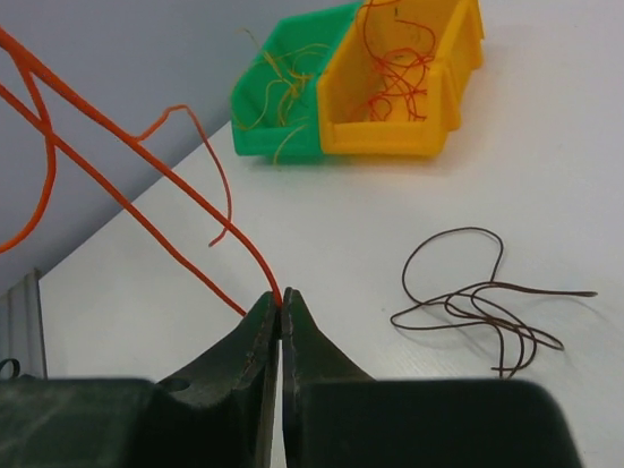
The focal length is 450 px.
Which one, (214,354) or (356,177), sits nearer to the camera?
(214,354)

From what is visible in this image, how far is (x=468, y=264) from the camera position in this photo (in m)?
0.337

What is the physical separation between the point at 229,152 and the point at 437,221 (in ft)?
1.001

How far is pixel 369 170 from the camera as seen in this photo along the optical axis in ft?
1.453

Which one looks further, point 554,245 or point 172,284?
point 172,284

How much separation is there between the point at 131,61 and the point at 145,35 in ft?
0.117

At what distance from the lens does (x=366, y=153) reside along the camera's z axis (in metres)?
0.459

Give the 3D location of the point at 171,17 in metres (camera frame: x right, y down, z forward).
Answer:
(-0.172, -0.266, 0.545)

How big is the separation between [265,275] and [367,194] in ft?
0.401

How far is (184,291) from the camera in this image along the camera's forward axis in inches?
17.86

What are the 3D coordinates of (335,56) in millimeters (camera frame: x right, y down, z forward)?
(23, -176, 446)

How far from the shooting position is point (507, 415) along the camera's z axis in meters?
0.032

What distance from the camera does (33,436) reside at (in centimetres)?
3.1

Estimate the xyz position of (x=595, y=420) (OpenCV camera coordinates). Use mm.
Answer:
(157, 103, 248)

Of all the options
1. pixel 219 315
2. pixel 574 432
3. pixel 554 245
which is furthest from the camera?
pixel 219 315

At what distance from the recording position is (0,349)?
0.539 m

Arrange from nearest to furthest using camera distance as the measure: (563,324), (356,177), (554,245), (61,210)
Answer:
(563,324), (554,245), (356,177), (61,210)

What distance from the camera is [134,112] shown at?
57.9 cm

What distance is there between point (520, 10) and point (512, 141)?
19.8 centimetres

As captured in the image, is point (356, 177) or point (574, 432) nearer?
point (574, 432)

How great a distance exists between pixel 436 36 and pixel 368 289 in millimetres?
292

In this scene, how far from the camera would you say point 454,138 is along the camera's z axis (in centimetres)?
41.9

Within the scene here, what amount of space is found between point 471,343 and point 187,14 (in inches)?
19.74
